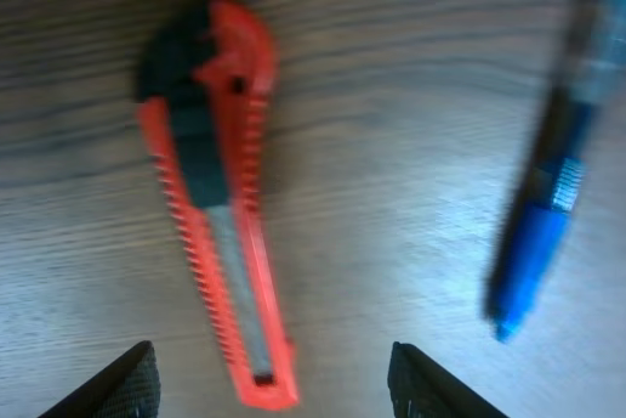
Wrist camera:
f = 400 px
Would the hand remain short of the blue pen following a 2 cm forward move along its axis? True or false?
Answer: True
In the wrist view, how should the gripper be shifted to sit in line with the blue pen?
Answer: 9 cm right / 7 cm up
